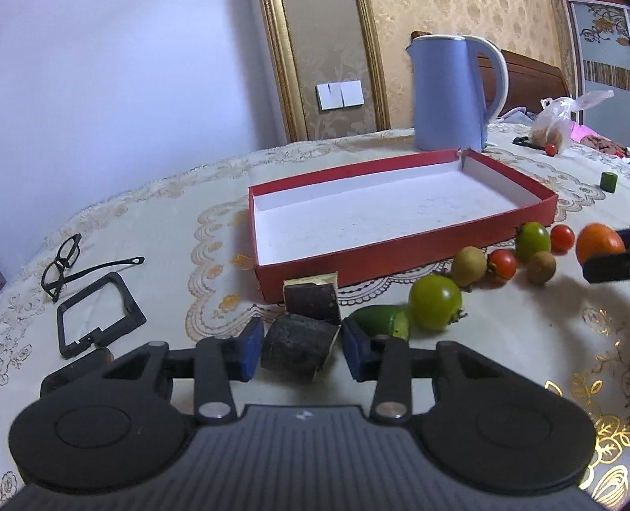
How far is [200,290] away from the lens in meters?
0.250

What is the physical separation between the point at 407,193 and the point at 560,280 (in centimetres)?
21.5

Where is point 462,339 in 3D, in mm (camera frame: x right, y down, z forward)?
(93, 53, 168)

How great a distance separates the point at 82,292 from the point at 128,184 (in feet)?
2.353

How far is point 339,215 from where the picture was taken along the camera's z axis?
329mm

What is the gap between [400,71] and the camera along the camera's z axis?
1.016 m

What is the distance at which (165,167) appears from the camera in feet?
2.835

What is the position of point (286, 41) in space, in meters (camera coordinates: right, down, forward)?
(-0.081, -0.663, 0.757)

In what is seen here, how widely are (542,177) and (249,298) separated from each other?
0.459 metres

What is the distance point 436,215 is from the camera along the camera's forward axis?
303 mm

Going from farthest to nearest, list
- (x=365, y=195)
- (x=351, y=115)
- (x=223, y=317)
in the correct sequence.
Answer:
1. (x=351, y=115)
2. (x=365, y=195)
3. (x=223, y=317)

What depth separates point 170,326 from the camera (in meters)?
0.216

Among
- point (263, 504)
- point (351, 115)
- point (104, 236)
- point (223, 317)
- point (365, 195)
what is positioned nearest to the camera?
point (263, 504)

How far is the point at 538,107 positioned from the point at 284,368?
2.119 m

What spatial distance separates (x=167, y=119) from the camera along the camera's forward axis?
31.57 inches

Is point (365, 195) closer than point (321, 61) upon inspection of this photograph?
Yes

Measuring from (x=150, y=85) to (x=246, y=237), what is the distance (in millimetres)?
788

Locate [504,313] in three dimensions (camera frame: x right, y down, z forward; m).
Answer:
(0.131, 0.041, 0.176)

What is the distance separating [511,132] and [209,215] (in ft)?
2.583

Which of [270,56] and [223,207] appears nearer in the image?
[223,207]

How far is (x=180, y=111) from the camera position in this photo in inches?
31.90

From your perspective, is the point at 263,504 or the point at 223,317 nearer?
the point at 263,504

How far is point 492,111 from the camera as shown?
1.452 ft
